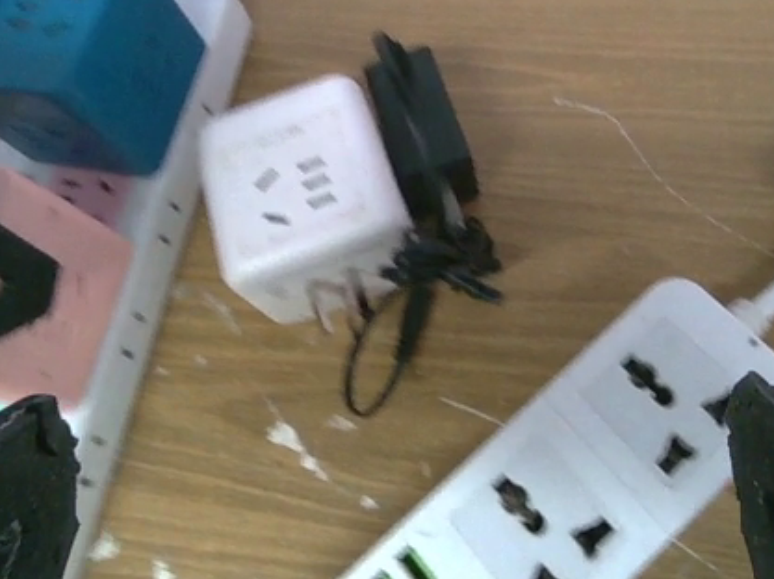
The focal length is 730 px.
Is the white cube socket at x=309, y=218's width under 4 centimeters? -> Nope.
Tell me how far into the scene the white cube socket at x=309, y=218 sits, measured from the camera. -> 21.2 centimeters.
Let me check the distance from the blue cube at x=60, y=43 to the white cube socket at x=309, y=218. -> 9.0 centimeters.
